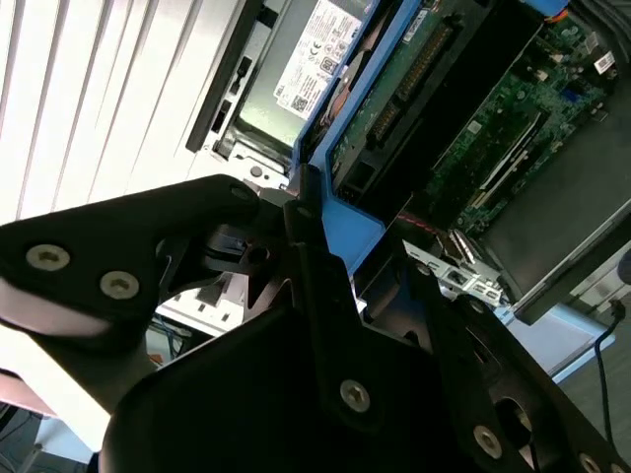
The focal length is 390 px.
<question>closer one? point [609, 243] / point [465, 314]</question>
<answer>point [465, 314]</answer>
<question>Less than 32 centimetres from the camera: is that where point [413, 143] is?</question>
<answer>yes</answer>
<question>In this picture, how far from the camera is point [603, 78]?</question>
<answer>39.8 centimetres</answer>
